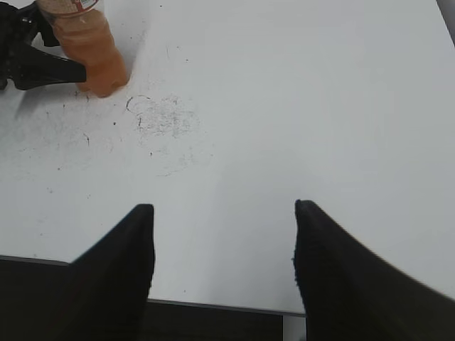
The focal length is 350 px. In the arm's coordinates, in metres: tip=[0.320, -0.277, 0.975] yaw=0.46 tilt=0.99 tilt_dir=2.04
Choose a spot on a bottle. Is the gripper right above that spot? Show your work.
Bottle: at (89, 49)
Going straight down, the gripper lands at: (226, 319)
Error right in the picture ≈ -0.135 m
Error up in the picture ≈ 0.240 m
Picture right, in the arm's axes = (cos(yaw), sin(yaw)) = (cos(0.46), sin(0.46)) = (0.896, 0.444)
Picture up, in the arm's axes = (-sin(yaw), cos(yaw)) = (-0.444, 0.896)
Move = error right · picture right + error up · picture up = -0.135 · (0.896, 0.444) + 0.240 · (-0.444, 0.896) = (-0.228, 0.155) m
New position = tip + move = (0.320, -0.277) + (-0.228, 0.155) = (0.092, -0.122) m
Length of the move = √((-0.228)² + 0.155²) = 0.276 m
Lined up (within 0.02 m)? 0.276 ≥ 0.02, so no
